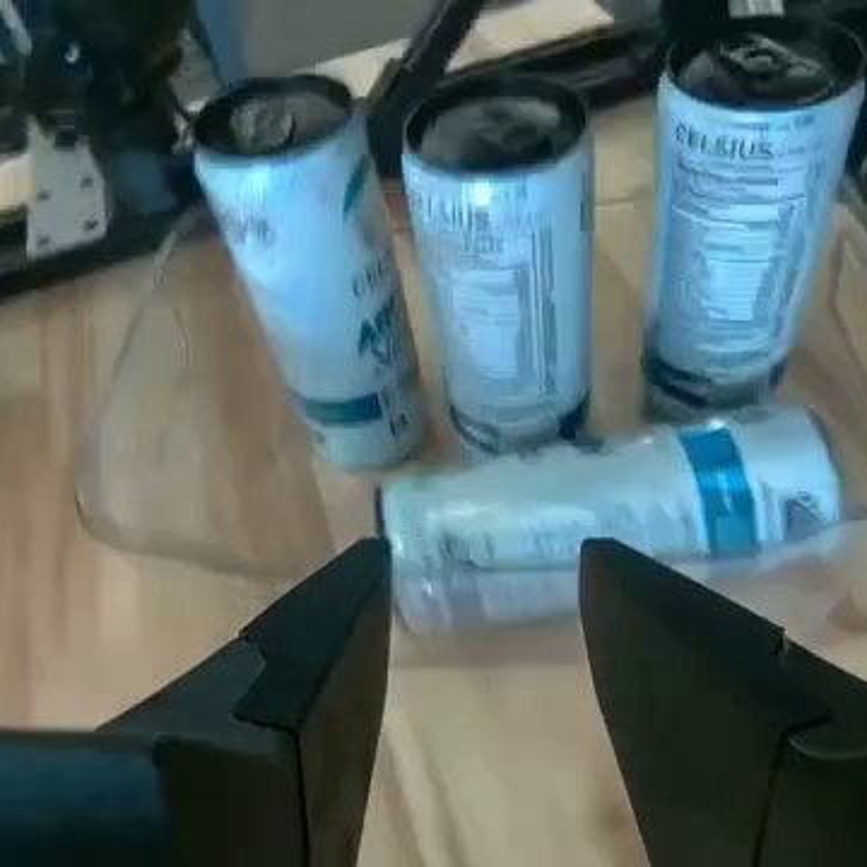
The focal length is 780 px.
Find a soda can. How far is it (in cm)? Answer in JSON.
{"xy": [762, 92], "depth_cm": 21.5}
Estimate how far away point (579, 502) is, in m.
0.253
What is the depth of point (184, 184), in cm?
46.8
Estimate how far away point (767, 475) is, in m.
0.248
